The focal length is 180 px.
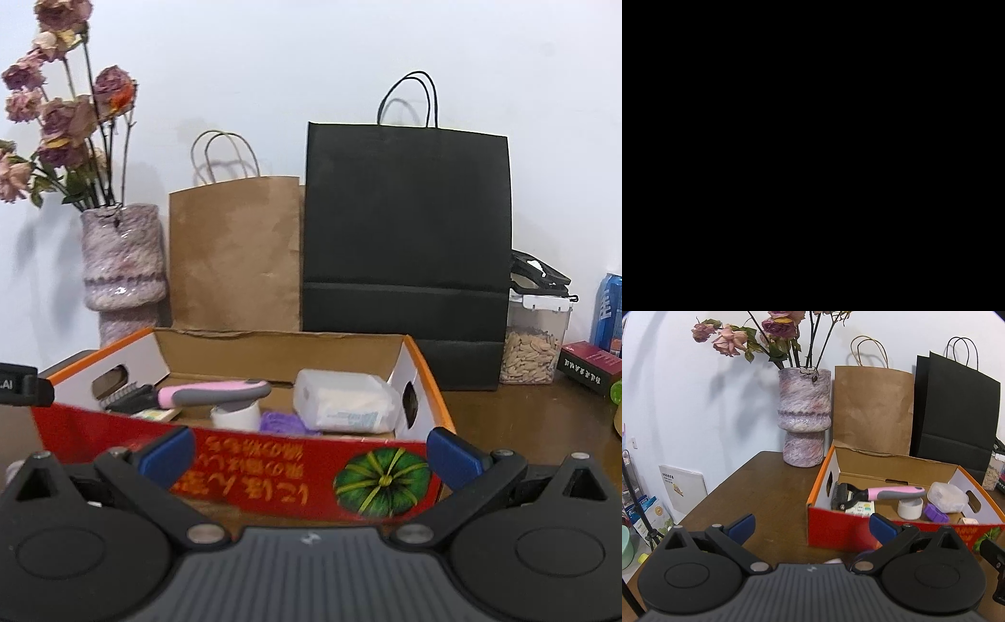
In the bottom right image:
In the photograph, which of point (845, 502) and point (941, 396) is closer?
point (845, 502)

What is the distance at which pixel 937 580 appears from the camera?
0.042m

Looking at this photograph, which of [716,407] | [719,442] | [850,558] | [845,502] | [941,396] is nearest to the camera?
[850,558]

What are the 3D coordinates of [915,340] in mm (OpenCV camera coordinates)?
(289, -367, 338)

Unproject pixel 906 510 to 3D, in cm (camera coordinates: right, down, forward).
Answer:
(16.1, 6.7, 27.1)

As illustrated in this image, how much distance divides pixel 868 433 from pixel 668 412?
0.872 metres

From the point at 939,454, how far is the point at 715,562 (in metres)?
0.469

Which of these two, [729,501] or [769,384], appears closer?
[729,501]

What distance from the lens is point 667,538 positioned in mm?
66

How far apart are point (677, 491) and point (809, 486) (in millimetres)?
901

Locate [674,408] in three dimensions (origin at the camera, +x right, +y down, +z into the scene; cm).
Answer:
(-63.5, -28.3, 60.0)

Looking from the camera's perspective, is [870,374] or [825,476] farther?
[870,374]

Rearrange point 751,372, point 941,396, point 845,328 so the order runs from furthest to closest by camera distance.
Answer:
point 751,372 → point 845,328 → point 941,396

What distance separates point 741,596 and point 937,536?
95mm

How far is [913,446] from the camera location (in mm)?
398

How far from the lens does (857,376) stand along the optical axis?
0.391m

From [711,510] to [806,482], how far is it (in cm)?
20.8

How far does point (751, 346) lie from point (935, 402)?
17.15 inches

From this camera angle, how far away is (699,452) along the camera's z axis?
66.7cm

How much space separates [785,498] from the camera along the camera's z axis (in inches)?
13.17

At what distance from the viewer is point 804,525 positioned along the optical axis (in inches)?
10.71

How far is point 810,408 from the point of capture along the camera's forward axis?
376mm

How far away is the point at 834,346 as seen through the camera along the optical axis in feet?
1.326
